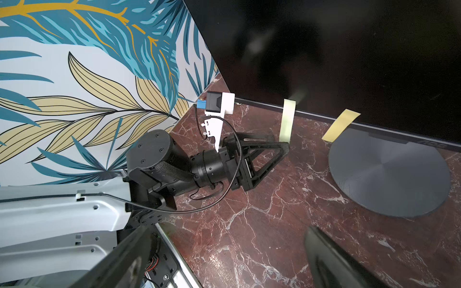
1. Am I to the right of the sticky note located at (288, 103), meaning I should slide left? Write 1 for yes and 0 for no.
0
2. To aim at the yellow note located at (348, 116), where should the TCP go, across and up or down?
Right 17.8 centimeters, up 1.2 centimeters
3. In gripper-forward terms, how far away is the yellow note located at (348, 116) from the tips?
16.8 centimeters
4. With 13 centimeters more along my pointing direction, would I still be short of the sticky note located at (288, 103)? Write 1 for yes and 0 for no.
1
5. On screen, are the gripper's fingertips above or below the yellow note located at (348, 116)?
Below
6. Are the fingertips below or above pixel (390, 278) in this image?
Above
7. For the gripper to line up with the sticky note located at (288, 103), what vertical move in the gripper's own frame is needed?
Up 1.9 centimeters
